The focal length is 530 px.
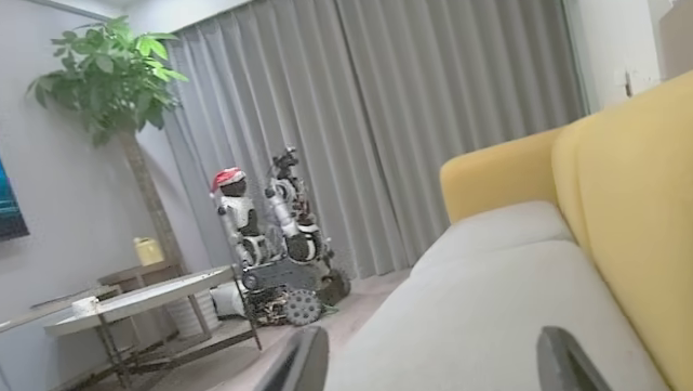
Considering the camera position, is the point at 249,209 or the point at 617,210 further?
the point at 249,209

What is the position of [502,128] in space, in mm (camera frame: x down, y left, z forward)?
(-433, -1004, 3468)

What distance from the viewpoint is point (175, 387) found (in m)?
2.41

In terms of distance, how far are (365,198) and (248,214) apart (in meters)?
0.80

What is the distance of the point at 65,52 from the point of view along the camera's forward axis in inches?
139.38

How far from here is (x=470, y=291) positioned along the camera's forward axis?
1.12 metres

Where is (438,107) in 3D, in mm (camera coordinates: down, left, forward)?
(-564, -608, 3601)

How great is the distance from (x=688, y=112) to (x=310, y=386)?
1.746 ft

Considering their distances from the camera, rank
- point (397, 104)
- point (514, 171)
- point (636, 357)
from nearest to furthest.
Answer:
1. point (636, 357)
2. point (514, 171)
3. point (397, 104)

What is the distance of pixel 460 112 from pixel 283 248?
1.43 meters

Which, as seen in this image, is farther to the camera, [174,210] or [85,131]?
[174,210]

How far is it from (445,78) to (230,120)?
155.9 cm

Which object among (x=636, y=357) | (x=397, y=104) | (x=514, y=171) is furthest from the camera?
(x=397, y=104)

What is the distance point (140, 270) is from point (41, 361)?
2.363ft

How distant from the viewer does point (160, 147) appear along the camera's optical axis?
4100mm

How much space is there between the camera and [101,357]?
263.3 cm

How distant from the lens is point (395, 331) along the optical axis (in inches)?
39.15

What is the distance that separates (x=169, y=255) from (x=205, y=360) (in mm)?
888

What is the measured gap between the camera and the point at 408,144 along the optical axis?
3.68 metres

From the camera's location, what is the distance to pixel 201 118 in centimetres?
417.6

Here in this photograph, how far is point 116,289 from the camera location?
9.417 feet

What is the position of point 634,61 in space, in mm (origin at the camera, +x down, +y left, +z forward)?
(-477, -1007, 1858)

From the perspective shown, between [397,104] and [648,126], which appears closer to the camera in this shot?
[648,126]
